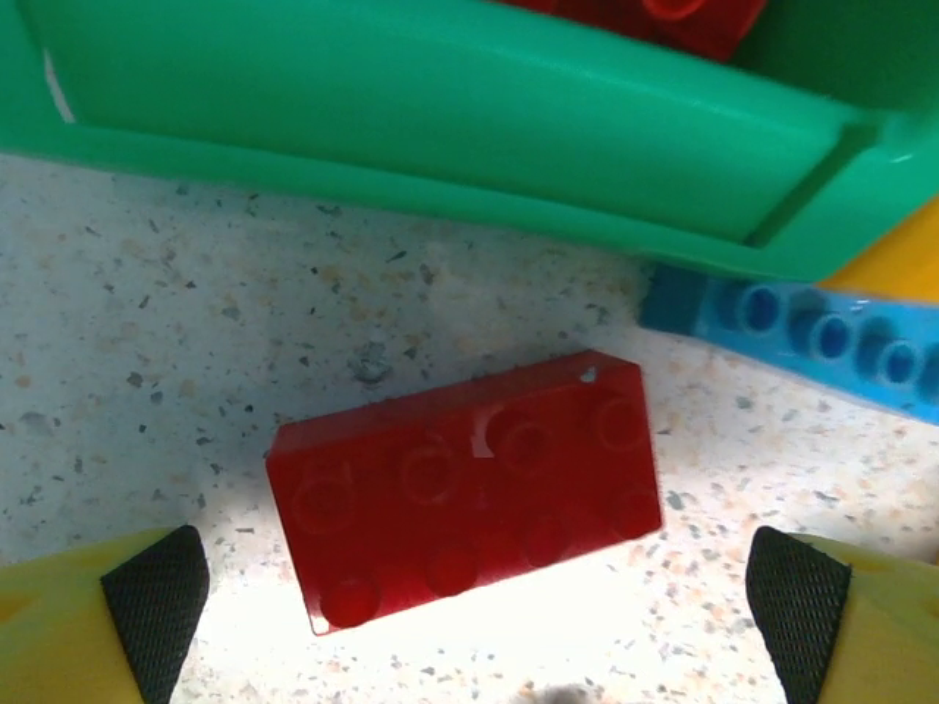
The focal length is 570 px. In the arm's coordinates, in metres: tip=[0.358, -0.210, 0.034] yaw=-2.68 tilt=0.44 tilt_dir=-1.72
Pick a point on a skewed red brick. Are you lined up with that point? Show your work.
Skewed red brick: pixel (467, 492)
Going straight down, the gripper lands at: (476, 559)
Error right in the image ≈ -0.002 m
Error up in the image ≈ 0.011 m
Image right, in the arm's axes = (cos(yaw), sin(yaw)) = (cos(-2.68), sin(-2.68)) = (-0.895, -0.445)
Image up, in the arm's axes = (-sin(yaw), cos(yaw)) = (0.445, -0.895)
Move = error right * image right + error up * image up = -0.002 * (-0.895, -0.445) + 0.011 * (0.445, -0.895) = (0.007, -0.009) m
Goal = tip + move = (0.358, -0.210) + (0.007, -0.009) = (0.365, -0.219) m
Length of the move = sqrt(0.007^2 + (-0.009)^2) = 0.011 m
Lined up (within 0.02 m)? 0.011 < 0.02, so yes
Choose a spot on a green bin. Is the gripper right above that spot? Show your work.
Green bin: pixel (440, 118)
Going straight down, the gripper lands at: (476, 559)
Error right in the image ≈ -0.010 m
Error up in the image ≈ 0.064 m
Image right, in the arm's axes = (cos(yaw), sin(yaw)) = (cos(-2.68), sin(-2.68)) = (-0.895, -0.445)
Image up, in the arm's axes = (-sin(yaw), cos(yaw)) = (0.445, -0.895)
Move = error right * image right + error up * image up = -0.010 * (-0.895, -0.445) + 0.064 * (0.445, -0.895) = (0.037, -0.053) m
Goal = tip + move = (0.358, -0.210) + (0.037, -0.053) = (0.395, -0.263) m
Length of the move = sqrt(0.037^2 + (-0.053)^2) = 0.065 m
Lined up (within 0.02 m)? 0.065 >= 0.02, so no
